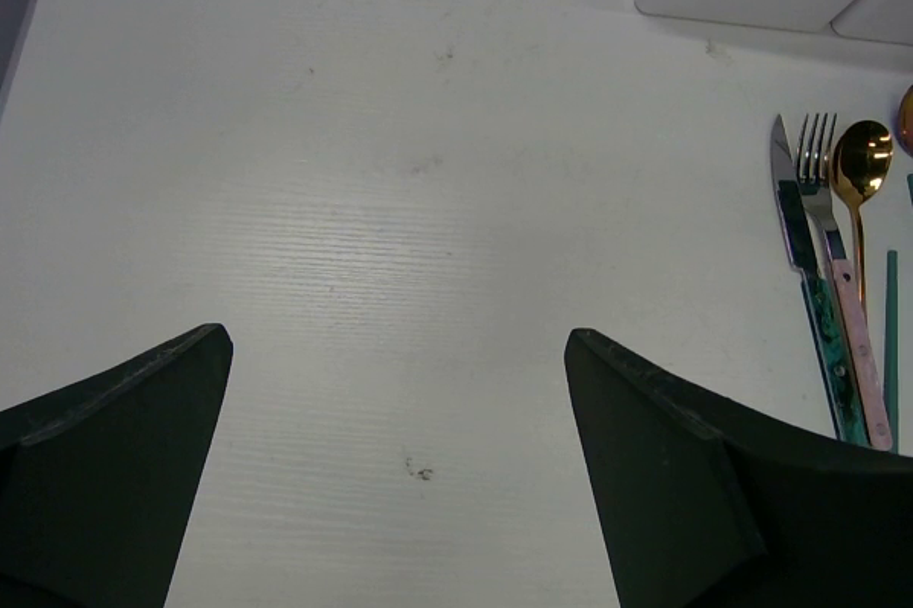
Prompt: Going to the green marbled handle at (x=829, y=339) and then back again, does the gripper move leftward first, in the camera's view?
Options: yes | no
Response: no

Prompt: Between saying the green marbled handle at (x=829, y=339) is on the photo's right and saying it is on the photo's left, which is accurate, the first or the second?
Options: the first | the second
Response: the first

